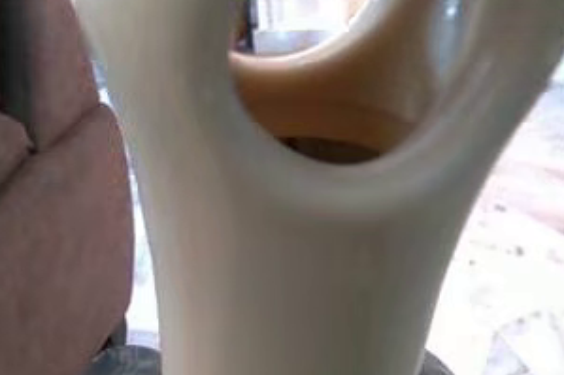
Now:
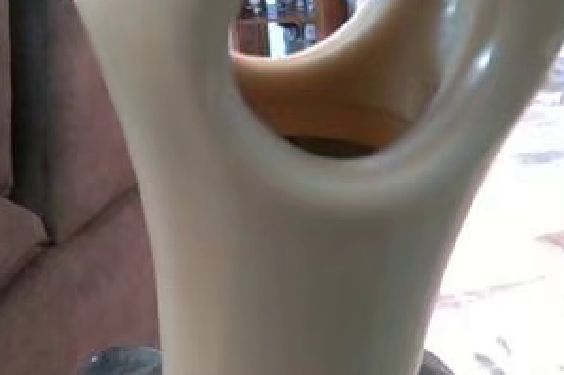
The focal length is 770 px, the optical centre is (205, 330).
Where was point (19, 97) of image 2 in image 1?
[2, 23]
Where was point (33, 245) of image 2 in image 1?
[22, 148]
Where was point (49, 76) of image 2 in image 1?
[27, 5]
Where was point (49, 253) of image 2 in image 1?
[34, 158]
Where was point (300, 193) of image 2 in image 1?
moved
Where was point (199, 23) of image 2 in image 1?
on the gripper
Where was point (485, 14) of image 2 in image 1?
on the gripper
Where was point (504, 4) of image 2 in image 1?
on the gripper
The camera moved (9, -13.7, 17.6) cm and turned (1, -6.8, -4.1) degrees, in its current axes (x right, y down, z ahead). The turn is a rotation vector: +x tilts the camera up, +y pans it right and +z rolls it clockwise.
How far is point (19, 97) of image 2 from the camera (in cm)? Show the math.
In image 1: (2, 23)
Lens distortion: small
Without the rotation = (2, 23) rotated by (-1, 6.8, 4.1) degrees = (119, 35)
Parallax in x = 119 - 19 = 100 px
Pixels from centre = 119 - 205 = -86 px
Depth = (focal length × move right - pixels from centre × move ahead) / parallax = (770 × 9 - (-86) × 17.6) / 100 = (6930 - (-1513.6)) / 100 = 8443.6 / 100 = 84.4 cm
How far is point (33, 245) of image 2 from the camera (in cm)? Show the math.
In image 1: (22, 148)
Lens distortion: small
Without the rotation = (22, 148) rotated by (-1, 6.8, 4.1) degrees = (129, 156)
Parallax in x = 129 - 33 = 96 px
Pixels from centre = 129 - 205 = -76 px
Depth = (focal length × move right - pixels from centre × move ahead) / parallax = (770 × 9 - (-76) × 17.6) / 96 = (6930 - (-1337.6)) / 96 = 8267.6 / 96 = 86.1 cm
